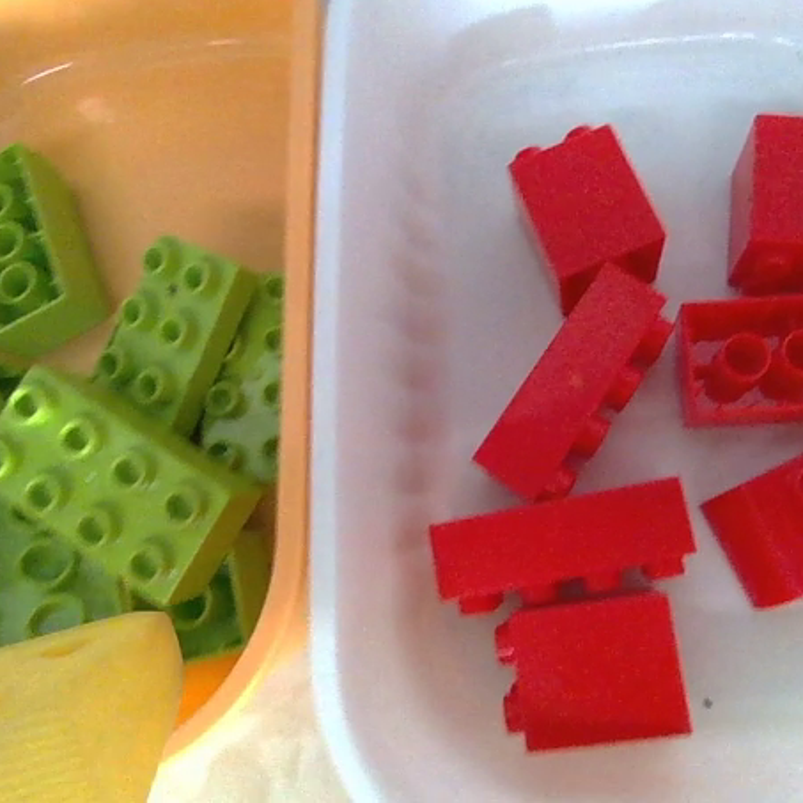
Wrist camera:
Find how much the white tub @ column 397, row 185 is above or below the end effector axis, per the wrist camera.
3.5 centimeters up
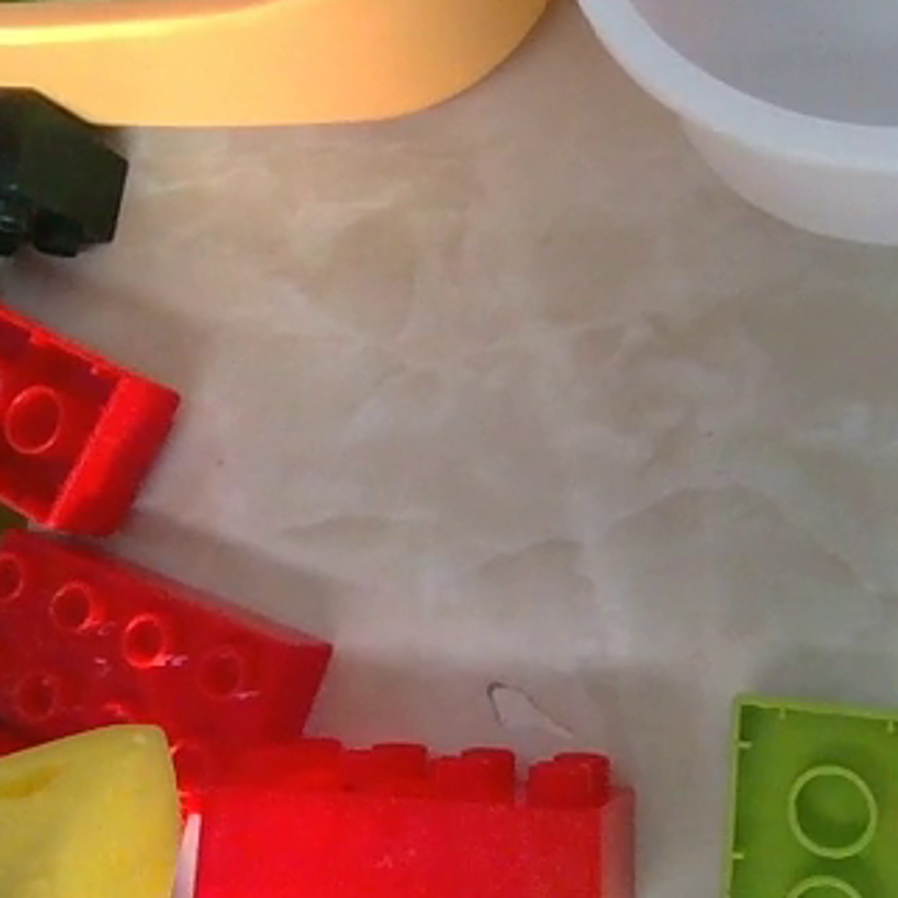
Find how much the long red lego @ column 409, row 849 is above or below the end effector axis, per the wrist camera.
6.1 centimeters down
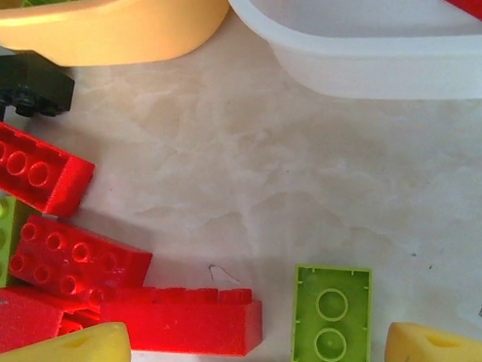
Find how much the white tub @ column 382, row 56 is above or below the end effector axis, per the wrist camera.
6.0 centimeters up
